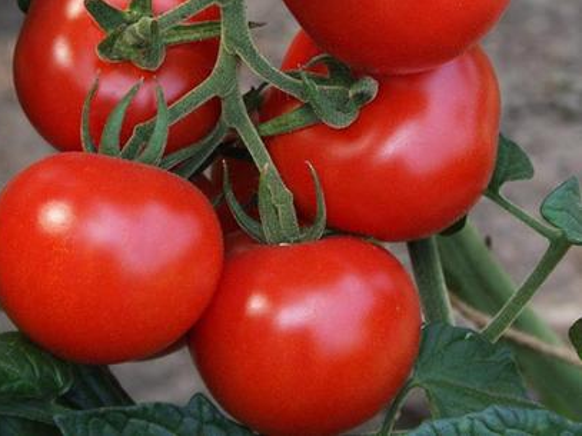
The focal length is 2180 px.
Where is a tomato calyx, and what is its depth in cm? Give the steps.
Pixel: (142, 27)
Opposite edges: (87, 12), (218, 36)
Size in pixels = √((218 − 87)² + (36 − 12)²) = 133 px
Actual size ≈ 3.5 cm
Distance from the camera = focal length × actual size / size in pixels = 2180 × 3.5 / 133 = 57.4 cm
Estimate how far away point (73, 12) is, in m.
0.609
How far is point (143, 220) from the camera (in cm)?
55.7
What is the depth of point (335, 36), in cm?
57.1
